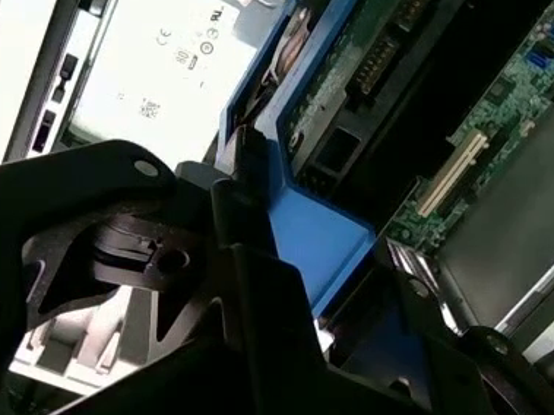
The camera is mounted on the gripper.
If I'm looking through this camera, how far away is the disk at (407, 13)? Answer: 0.124m
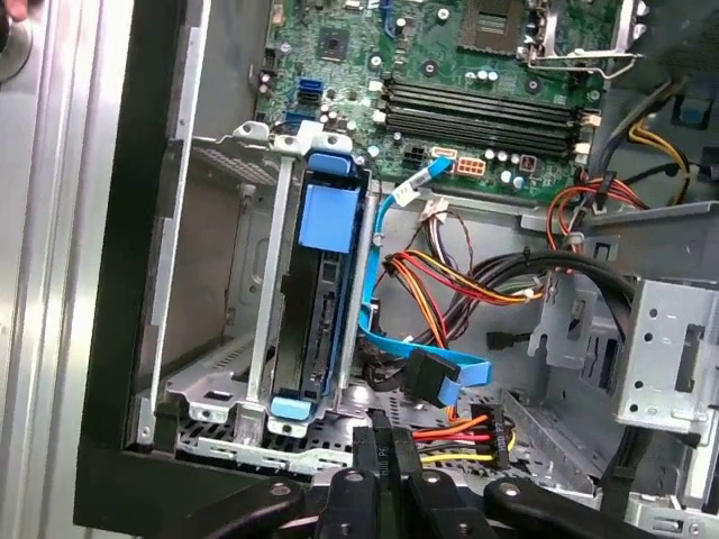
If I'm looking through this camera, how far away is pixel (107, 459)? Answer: 0.180m
